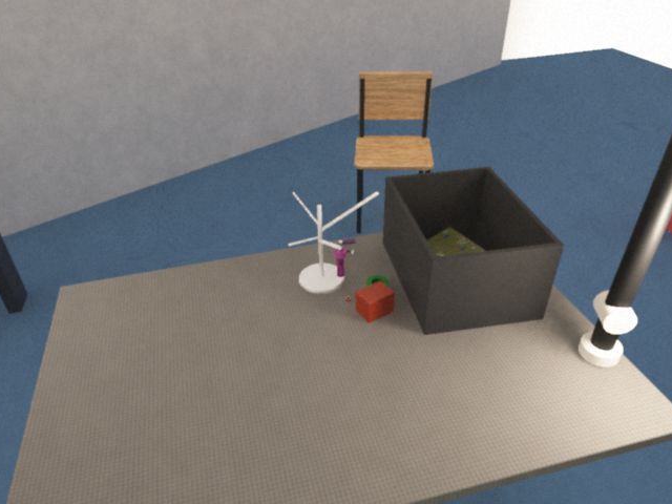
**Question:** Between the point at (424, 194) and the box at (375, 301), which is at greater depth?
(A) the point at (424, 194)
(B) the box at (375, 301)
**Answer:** A

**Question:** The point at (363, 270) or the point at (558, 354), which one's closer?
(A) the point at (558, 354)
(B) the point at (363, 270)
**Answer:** A

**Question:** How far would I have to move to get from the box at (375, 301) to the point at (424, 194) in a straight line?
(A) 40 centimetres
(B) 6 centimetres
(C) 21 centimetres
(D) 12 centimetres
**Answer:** A

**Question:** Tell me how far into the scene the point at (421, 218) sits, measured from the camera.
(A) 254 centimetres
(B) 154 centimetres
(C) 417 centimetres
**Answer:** B

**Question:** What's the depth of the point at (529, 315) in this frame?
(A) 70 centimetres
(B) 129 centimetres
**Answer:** B

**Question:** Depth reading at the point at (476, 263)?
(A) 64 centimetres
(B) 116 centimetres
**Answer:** B

